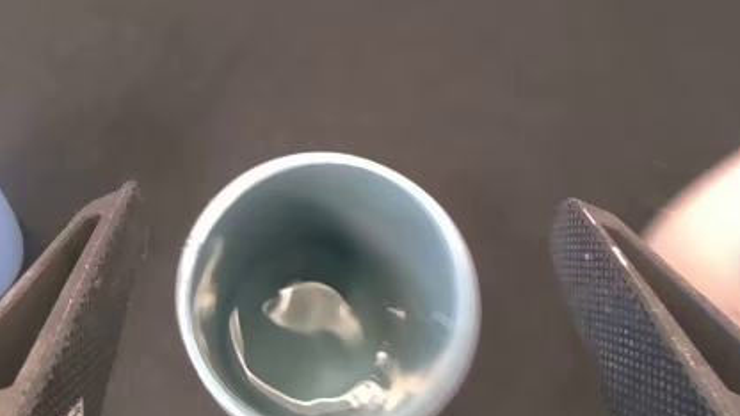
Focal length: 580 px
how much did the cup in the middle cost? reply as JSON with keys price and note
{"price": null, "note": "can't tell the price from a photo"}

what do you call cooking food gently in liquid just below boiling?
simmering

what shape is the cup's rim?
round, a circle

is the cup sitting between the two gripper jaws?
Yes, it's between the left and right jaws.

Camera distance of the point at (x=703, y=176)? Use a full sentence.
The point at (x=703, y=176) lies at roughly 29.3 centimeters from the camera.

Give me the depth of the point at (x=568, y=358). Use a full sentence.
The point at (x=568, y=358) appears at a camera distance of 25.2 centimeters.

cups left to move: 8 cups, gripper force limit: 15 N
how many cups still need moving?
There are 8 cups left to move.

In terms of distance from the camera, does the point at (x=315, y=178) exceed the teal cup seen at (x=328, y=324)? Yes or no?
no

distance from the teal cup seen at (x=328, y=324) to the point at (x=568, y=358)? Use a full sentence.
The vector from the teal cup seen at (x=328, y=324) to the point at (x=568, y=358) has a length of 10.5 centimeters.

